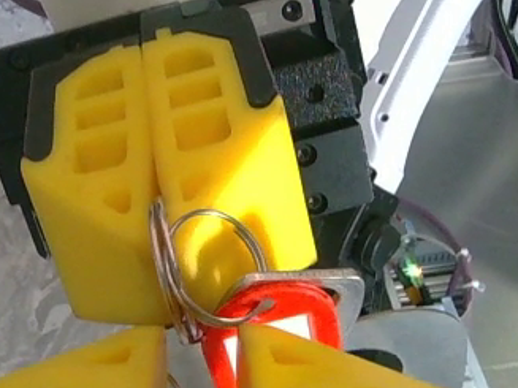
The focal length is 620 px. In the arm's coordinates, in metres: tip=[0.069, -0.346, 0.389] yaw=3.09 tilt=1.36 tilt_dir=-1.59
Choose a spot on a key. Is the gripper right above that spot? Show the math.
Key: at (309, 289)
Spot straight below the gripper: below the picture
Offset right in the picture ~ 0.018 m
Offset up in the picture ~ 0.014 m
Picture right, in the arm's axes = (cos(yaw), sin(yaw)) = (cos(3.09), sin(3.09)) = (-0.999, 0.052)
Picture up, in the arm's axes = (-sin(yaw), cos(yaw)) = (-0.052, -0.999)
Move = offset right * picture right + offset up * picture up = 0.018 * (-0.999, 0.052) + 0.014 * (-0.052, -0.999) = (-0.019, -0.013) m
New position = tip + move = (0.069, -0.346) + (-0.019, -0.013) = (0.050, -0.359) m
Length of the move = sqrt((-0.019)**2 + (-0.013)**2) = 0.023 m
Lined up (within 0.02 m)? 0.023 >= 0.02, so no
